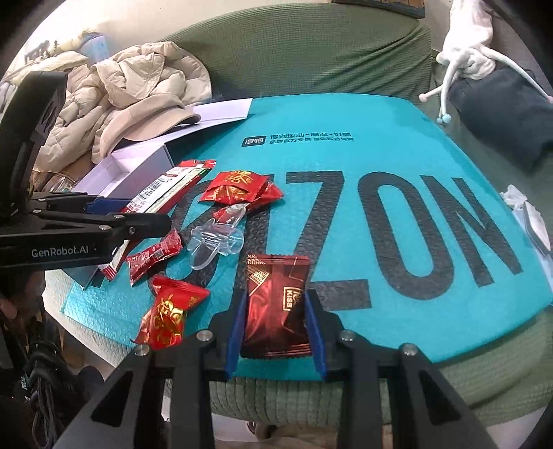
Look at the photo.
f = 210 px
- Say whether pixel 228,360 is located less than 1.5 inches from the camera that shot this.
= No.
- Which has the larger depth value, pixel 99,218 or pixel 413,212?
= pixel 413,212
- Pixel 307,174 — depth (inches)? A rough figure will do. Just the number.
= 10
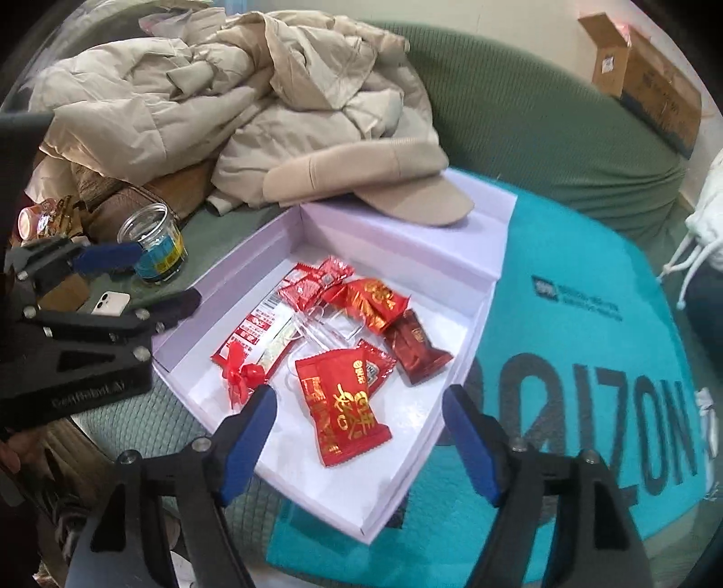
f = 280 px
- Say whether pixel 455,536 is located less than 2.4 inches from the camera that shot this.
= No.
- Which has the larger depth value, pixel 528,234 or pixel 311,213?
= pixel 528,234
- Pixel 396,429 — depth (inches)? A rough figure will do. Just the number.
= 8
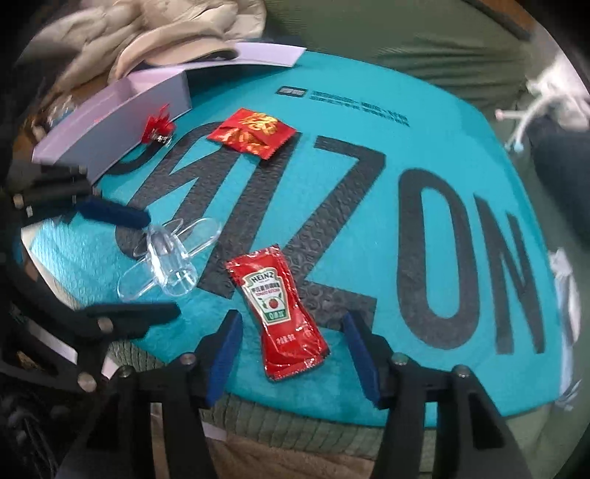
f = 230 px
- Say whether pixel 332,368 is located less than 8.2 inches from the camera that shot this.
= Yes.
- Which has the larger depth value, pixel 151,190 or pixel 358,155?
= pixel 358,155
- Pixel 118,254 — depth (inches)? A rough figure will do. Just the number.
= 5
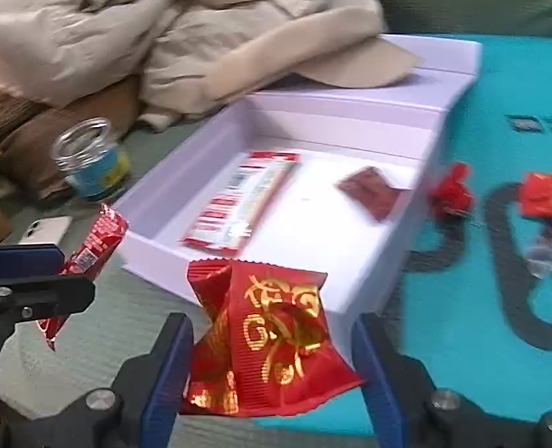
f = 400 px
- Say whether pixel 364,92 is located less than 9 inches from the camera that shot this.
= No.
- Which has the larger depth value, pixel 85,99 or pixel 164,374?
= pixel 85,99
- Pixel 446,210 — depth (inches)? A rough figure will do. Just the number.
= 12
